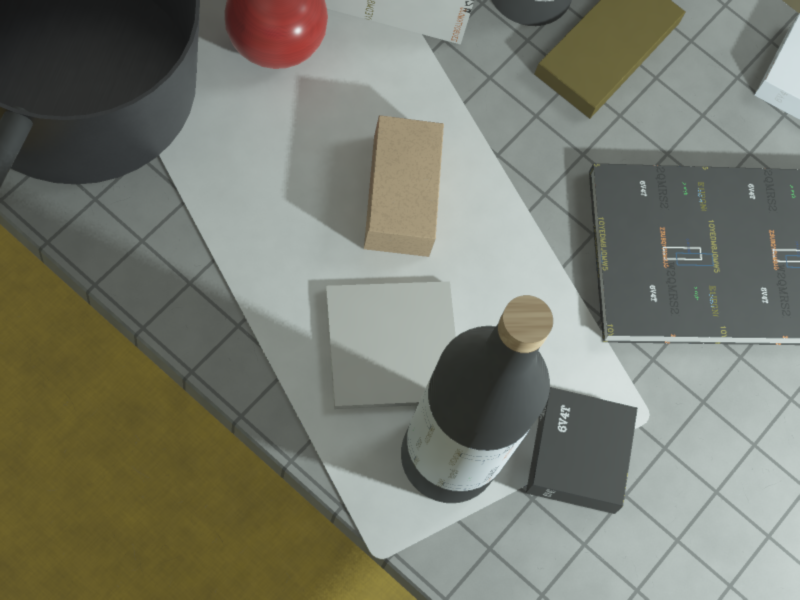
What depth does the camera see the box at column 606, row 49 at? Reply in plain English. Looking through the camera, the box at column 606, row 49 is about 128.8 cm away.
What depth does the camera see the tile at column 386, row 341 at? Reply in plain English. Looking through the camera, the tile at column 386, row 341 is about 117.8 cm away.
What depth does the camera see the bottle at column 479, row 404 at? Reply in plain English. Looking through the camera, the bottle at column 479, row 404 is about 95.6 cm away.
